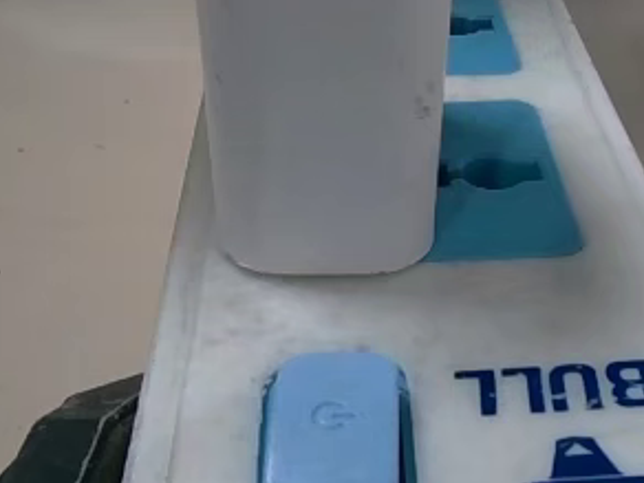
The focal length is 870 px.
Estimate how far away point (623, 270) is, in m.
0.087
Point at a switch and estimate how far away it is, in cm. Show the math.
Pixel: (334, 448)
Endpoints: (263, 448), (400, 448)
Span in pixels = 400 - 263 = 137 px
Real span ~ 1.1 cm
Distance = focal length * real span / span in pixels = 870 * 1.1 / 137 = 7.0 cm
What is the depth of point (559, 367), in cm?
7.7
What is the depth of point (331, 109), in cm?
7.7
